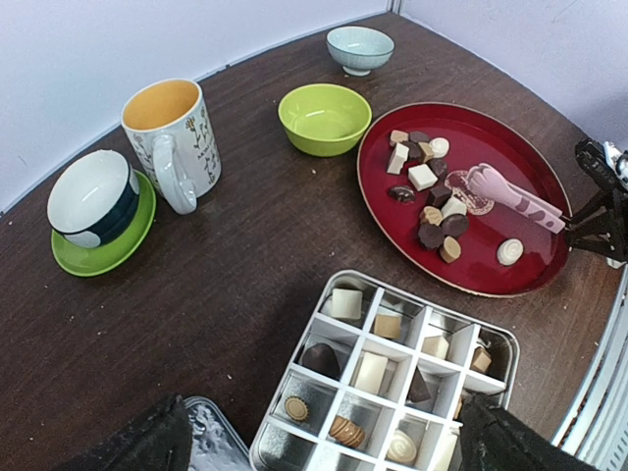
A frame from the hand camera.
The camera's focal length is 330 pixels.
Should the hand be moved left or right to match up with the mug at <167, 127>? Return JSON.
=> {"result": "left"}
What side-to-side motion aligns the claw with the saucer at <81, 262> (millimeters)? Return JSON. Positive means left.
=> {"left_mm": 278}
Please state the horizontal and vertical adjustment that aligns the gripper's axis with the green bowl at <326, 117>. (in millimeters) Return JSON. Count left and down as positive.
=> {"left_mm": 0, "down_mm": -70}
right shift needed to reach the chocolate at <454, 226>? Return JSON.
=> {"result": true}
